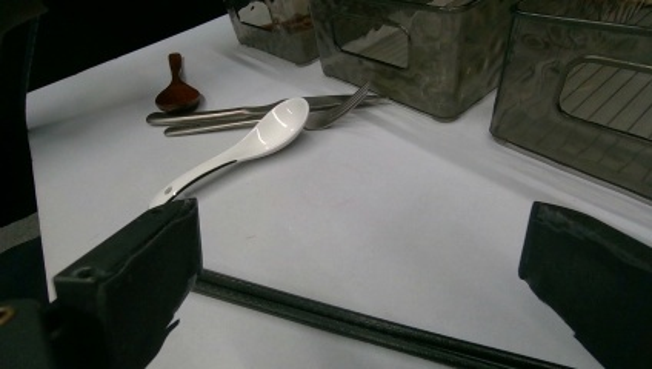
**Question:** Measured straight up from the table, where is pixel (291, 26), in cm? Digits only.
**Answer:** 4.1

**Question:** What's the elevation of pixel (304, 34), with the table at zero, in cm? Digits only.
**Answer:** 3.0

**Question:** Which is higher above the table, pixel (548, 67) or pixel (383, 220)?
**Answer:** pixel (548, 67)

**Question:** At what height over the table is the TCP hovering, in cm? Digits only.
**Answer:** 6.4

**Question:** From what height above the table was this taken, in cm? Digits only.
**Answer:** 14.7

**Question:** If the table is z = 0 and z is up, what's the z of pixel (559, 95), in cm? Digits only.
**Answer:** 4.1

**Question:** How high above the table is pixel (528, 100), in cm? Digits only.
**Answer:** 3.4

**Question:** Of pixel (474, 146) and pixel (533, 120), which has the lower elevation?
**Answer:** pixel (474, 146)

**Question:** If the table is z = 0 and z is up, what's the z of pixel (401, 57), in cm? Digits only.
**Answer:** 4.0

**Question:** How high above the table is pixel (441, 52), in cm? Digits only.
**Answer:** 5.0

